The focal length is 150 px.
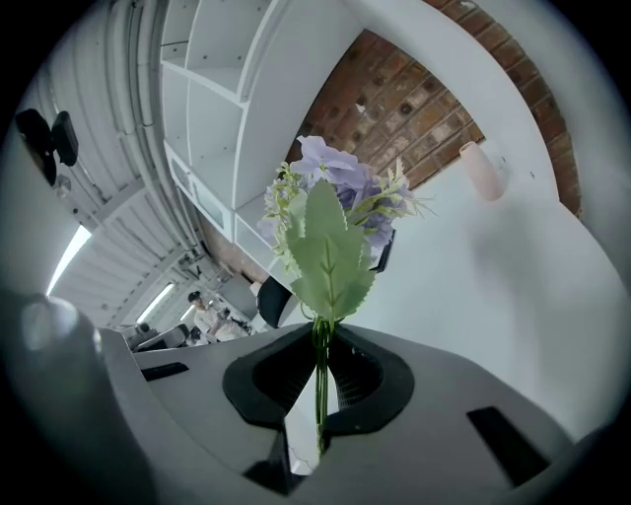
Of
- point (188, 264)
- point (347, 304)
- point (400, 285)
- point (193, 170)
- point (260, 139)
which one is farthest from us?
point (188, 264)

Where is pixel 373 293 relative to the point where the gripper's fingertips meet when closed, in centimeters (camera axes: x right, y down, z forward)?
(13.4, 5.4, 25.7)

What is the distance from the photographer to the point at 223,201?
51.7 centimetres

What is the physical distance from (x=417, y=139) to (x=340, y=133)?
25.2 centimetres

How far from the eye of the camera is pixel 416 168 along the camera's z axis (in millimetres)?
397

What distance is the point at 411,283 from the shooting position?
281mm

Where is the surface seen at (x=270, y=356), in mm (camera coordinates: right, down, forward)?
(-25, 50, 60)

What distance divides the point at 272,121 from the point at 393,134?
0.35 m

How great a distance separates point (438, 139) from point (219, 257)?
3.57 m

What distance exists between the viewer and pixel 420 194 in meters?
0.39

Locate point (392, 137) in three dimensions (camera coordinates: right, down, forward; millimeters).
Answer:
(215, -353, 371)

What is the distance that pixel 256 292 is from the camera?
2156 millimetres

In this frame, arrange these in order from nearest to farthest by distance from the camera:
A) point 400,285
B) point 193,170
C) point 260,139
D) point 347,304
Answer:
1. point 347,304
2. point 400,285
3. point 260,139
4. point 193,170

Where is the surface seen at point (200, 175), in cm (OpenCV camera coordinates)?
(-52.8, -33.0, 49.5)

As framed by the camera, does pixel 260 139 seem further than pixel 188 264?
No

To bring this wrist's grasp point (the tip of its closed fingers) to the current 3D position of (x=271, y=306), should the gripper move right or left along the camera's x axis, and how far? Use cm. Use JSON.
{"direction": "left", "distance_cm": 27.8}

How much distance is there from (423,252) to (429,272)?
2.82 inches

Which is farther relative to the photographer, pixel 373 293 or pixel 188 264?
pixel 188 264

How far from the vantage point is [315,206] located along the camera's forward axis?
0.325ft

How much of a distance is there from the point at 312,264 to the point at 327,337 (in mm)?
52

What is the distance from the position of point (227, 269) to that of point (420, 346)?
3.46 metres

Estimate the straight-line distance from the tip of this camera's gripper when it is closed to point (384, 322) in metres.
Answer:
0.22

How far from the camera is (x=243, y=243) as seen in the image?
74.9 cm

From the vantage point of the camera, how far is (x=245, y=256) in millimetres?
1815

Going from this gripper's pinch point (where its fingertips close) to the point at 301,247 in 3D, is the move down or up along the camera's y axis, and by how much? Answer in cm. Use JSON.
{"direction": "up", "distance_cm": 5.6}

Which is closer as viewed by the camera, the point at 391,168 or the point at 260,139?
the point at 260,139

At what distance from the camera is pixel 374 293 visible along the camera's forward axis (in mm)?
362
